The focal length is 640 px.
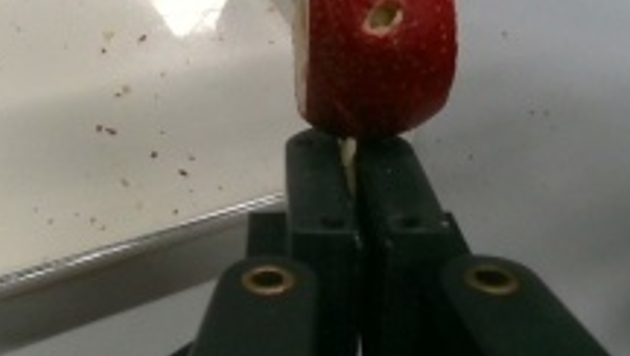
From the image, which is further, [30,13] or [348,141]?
[30,13]

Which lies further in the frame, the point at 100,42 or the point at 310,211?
the point at 100,42

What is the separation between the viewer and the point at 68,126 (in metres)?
0.160

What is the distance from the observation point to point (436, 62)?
8.7 cm

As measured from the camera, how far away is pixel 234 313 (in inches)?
2.59

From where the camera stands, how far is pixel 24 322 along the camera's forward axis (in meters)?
0.130

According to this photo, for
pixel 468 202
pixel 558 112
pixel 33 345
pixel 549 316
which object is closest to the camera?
pixel 549 316

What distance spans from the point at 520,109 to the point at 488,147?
28 mm

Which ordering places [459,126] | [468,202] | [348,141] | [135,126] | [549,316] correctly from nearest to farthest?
[549,316], [348,141], [135,126], [468,202], [459,126]

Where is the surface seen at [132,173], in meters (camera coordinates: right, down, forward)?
(-0.046, -0.001, 0.157)

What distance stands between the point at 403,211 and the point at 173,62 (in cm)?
12.5

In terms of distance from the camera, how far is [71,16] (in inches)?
7.31

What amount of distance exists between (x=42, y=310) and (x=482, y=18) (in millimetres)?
200

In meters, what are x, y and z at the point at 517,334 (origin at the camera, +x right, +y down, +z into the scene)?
(0.019, 0.015, 0.063)

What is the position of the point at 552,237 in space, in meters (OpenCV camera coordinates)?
(0.069, 0.017, 0.190)

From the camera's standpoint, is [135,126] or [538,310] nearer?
[538,310]

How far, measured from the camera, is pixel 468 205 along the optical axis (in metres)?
0.188

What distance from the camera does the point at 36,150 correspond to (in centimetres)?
15.3

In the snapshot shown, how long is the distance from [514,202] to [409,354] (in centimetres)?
12.7

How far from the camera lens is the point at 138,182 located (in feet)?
0.512

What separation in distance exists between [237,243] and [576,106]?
145 mm

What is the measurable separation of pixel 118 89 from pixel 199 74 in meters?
0.025

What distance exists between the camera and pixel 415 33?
0.084m
